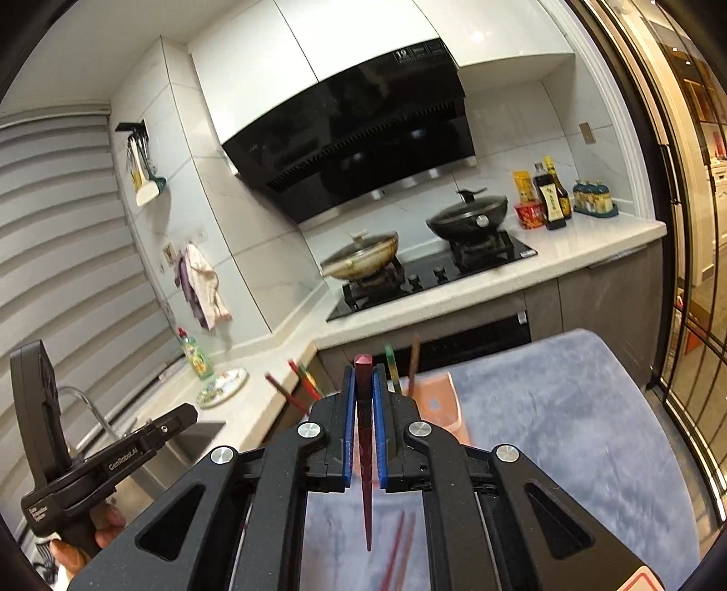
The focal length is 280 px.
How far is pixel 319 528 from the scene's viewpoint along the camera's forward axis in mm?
328

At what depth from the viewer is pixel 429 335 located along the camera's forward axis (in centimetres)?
83.3

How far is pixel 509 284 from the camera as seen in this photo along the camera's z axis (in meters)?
0.716

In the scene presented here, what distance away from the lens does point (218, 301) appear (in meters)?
0.921

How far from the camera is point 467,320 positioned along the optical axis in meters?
0.791

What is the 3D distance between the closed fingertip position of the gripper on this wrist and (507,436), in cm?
34.9

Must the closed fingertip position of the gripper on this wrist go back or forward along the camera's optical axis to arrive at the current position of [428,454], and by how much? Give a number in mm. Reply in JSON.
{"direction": "back", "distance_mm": 61}

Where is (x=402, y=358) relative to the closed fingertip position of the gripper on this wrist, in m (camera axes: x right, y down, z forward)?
(0.116, 0.135, 0.759)

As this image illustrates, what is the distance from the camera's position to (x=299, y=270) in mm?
1259

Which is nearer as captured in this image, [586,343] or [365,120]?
[586,343]

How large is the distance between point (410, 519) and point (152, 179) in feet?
3.997

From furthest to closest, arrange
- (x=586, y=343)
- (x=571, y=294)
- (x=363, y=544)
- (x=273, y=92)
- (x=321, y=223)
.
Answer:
(x=321, y=223) → (x=273, y=92) → (x=571, y=294) → (x=586, y=343) → (x=363, y=544)

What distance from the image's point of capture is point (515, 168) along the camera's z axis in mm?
1066

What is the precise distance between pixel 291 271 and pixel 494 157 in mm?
1065

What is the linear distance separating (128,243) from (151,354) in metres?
0.494

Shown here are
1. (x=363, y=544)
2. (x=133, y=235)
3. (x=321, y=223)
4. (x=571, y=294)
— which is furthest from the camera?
(x=321, y=223)

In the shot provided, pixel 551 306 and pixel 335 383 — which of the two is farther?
pixel 335 383

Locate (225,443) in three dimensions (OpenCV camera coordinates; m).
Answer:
(-0.319, 0.314, 0.525)

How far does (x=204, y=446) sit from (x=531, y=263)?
3.326 feet

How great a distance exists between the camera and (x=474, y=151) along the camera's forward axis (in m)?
1.078

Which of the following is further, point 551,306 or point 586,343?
point 551,306

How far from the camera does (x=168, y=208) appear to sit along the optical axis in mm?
824

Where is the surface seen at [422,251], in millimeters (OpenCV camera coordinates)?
(265, -252, 1288)

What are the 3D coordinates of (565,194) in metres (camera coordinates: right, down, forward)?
(0.833, -0.462, 0.886)

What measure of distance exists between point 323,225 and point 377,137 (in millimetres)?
538

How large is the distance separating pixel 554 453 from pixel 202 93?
61.53 inches

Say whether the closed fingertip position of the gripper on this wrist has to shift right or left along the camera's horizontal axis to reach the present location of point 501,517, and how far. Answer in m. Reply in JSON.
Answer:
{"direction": "right", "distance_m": 0.032}
